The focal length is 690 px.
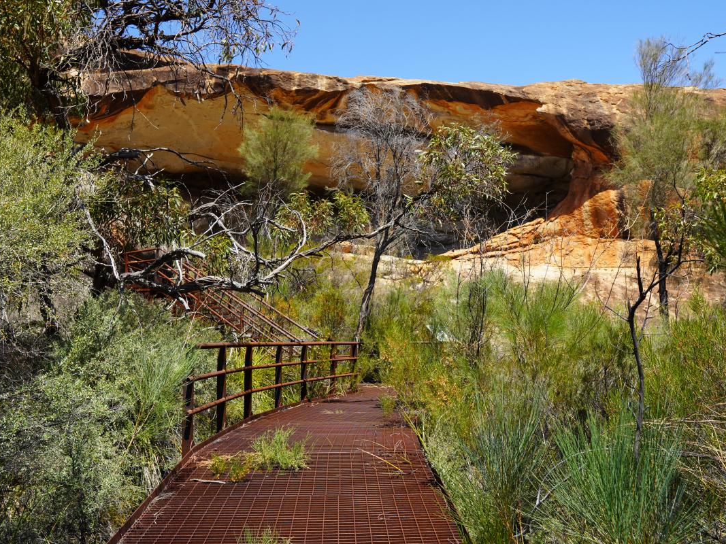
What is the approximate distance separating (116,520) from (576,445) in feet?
12.4

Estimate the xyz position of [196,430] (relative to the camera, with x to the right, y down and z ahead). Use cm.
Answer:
(-191, 181, 790)

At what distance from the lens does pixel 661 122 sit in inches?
724

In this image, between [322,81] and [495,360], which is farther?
[322,81]

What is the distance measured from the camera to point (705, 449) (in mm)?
3629

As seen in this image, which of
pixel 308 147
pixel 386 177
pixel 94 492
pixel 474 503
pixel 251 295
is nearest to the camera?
pixel 474 503

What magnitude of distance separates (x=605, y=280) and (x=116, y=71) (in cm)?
1445

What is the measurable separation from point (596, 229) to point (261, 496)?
20.4 metres

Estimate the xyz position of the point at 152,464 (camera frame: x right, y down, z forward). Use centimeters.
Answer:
(-182, 167, 600)

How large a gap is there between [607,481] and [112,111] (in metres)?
21.3

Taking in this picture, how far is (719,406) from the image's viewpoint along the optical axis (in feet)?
13.9

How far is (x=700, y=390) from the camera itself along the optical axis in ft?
14.6

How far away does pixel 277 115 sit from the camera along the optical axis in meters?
21.2

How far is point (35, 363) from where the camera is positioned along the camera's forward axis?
21.1ft

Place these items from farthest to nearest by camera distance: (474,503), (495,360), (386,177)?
1. (386,177)
2. (495,360)
3. (474,503)

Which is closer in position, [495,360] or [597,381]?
[597,381]

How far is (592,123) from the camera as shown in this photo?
2273 cm

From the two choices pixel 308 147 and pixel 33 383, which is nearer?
pixel 33 383

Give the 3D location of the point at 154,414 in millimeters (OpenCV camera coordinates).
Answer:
(-1910, 1308, 6341)

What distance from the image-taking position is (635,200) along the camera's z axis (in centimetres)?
2006

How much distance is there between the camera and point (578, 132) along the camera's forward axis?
2306cm

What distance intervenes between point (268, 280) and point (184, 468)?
312 centimetres

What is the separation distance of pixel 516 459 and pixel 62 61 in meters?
7.00
